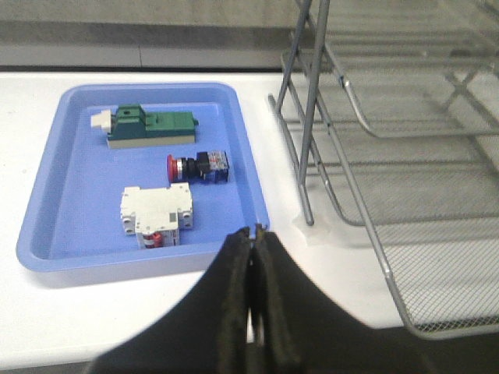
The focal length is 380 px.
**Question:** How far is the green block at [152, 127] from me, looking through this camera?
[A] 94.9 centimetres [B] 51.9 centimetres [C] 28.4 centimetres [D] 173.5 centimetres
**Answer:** [B] 51.9 centimetres

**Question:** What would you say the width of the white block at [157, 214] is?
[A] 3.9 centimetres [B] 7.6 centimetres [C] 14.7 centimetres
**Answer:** [B] 7.6 centimetres

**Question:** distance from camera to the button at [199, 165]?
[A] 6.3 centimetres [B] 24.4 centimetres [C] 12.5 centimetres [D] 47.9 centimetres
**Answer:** [D] 47.9 centimetres

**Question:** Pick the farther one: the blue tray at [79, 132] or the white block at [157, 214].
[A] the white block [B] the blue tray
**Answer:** [B] the blue tray

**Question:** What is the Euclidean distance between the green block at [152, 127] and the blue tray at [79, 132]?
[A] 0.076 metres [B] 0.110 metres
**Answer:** [B] 0.110 metres

